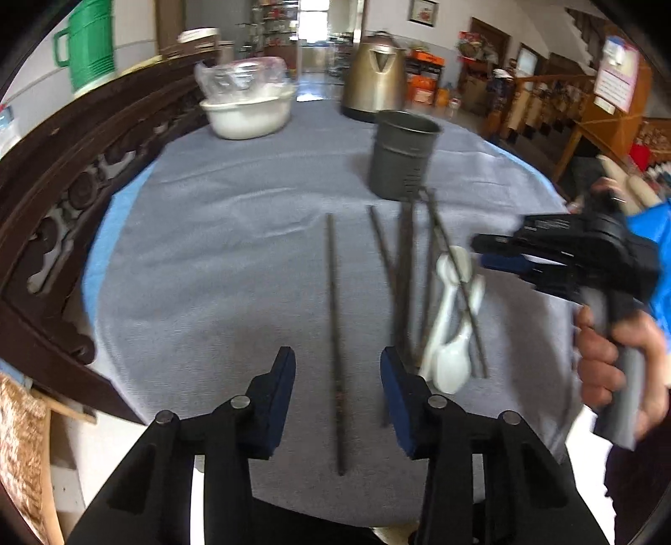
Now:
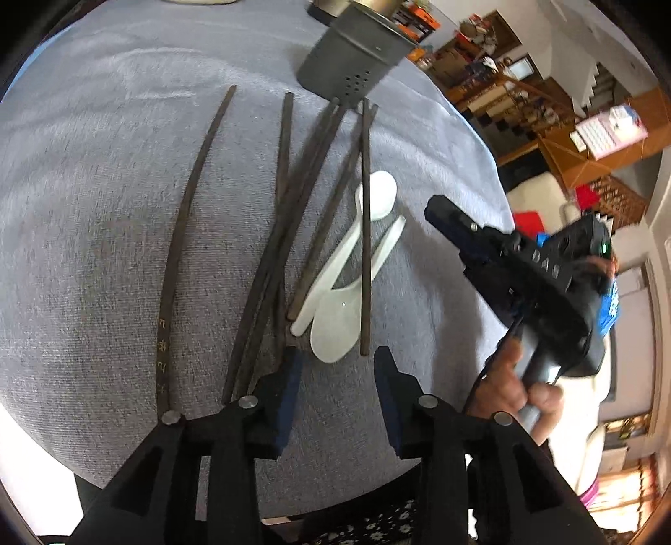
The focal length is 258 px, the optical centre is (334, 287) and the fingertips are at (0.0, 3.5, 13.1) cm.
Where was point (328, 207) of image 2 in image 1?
[427, 286]
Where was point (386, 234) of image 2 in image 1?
[473, 292]
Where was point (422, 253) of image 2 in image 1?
[507, 295]
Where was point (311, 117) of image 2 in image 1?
[393, 220]
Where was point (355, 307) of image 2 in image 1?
[462, 352]
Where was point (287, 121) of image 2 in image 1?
[377, 230]
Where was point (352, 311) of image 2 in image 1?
[460, 355]
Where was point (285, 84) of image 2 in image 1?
[364, 199]
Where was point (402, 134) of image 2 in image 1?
[462, 203]
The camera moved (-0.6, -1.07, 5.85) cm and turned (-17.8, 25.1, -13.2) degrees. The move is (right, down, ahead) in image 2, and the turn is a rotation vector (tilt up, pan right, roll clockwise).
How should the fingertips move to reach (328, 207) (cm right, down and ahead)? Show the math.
Same point in image 1: (427, 286)
Lens distortion: too large to triangulate
Depth ≈ 13.6 cm
Right of the camera = (x − centre x) × depth / focal length = (328 − 334) × 13.6 / 258 = -0.3 cm
Down from the camera = (y − centre y) × depth / focal length = (207 − 287) × 13.6 / 258 = -4.2 cm
Offset = (right, down, depth) − fingertips = (-0.3, -4.2, 13.6) − (0.0, 3.5, 13.1) = (-0.3, -7.7, 0.5) cm
If I closed now, would that point be between the fingertips? no
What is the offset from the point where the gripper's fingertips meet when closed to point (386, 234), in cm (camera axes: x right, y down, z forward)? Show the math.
Same point in image 1: (473, 292)
Lens distortion: too large to triangulate
Depth ≈ 15.5 cm
Right of the camera = (x − centre x) × depth / focal length = (386 − 334) × 15.5 / 258 = 3.1 cm
Down from the camera = (y − centre y) × depth / focal length = (234 − 287) × 15.5 / 258 = -3.2 cm
Offset = (right, down, depth) − fingertips = (3.1, -3.2, 15.5) − (0.0, 3.5, 13.1) = (3.1, -6.7, 2.4) cm
If I closed now, would that point be between the fingertips? no
